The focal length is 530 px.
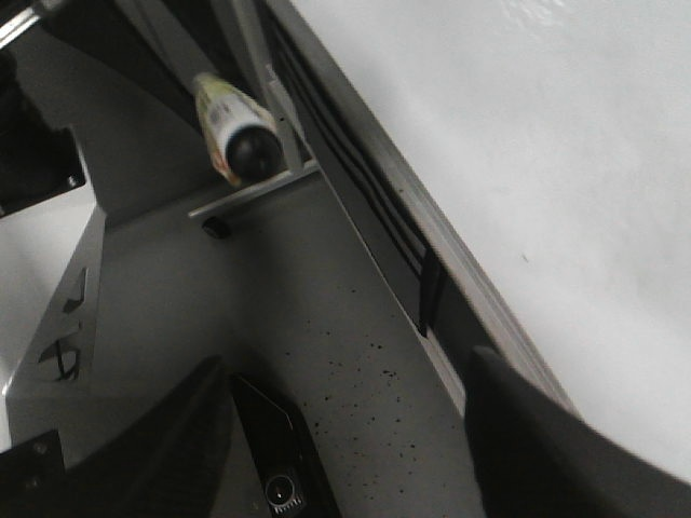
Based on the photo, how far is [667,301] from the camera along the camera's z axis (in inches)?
9.53

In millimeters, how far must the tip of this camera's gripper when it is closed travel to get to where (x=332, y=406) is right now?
1008

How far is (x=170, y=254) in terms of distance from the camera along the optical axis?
1279 mm

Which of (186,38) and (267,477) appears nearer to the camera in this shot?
(186,38)

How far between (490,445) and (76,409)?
61.4 cm

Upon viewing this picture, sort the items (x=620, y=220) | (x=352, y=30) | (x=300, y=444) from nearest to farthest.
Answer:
(x=620, y=220)
(x=352, y=30)
(x=300, y=444)

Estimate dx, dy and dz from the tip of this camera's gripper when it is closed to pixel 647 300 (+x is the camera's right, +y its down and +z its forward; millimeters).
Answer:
(138, -7, 131)

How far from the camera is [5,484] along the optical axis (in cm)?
37.5

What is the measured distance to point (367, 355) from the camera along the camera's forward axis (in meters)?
1.124

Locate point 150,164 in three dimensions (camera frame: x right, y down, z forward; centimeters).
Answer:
(-45.6, -19.1, 121.7)

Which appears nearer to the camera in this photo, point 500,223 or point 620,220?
point 620,220

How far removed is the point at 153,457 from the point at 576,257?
246 mm

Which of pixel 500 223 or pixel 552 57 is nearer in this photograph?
pixel 552 57

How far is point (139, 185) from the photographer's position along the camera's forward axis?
1.251 m

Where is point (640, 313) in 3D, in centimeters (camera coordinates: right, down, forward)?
(13.7, 3.1, 25.0)

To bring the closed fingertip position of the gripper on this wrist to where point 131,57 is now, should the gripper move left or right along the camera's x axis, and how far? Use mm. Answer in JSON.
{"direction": "left", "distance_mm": 77}

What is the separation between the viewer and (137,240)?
1302 mm

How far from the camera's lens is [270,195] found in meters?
1.324

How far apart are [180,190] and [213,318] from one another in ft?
1.123

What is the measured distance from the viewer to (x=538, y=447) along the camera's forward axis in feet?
0.254

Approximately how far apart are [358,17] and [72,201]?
312mm

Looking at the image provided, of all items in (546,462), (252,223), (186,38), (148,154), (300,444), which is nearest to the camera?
(546,462)

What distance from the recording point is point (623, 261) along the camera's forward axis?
256mm

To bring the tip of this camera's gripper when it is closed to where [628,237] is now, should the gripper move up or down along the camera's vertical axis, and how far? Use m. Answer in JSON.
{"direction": "up", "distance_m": 0.036}

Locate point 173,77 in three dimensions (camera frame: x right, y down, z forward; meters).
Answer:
(-0.064, -0.062, 0.193)

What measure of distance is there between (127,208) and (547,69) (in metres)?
1.209
